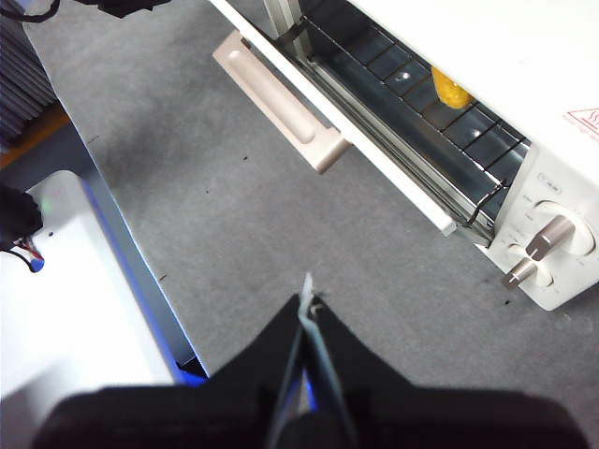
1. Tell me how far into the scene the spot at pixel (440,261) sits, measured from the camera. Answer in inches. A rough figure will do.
Close to 15 in.
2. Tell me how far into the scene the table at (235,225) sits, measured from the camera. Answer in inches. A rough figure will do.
Close to 17 in.
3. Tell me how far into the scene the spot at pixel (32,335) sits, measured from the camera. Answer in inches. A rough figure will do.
Close to 18 in.
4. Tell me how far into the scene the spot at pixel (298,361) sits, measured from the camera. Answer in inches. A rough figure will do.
Close to 4 in.
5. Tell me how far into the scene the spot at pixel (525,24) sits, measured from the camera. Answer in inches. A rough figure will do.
Close to 9 in.
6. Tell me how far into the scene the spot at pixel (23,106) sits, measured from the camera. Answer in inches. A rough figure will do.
Close to 58 in.
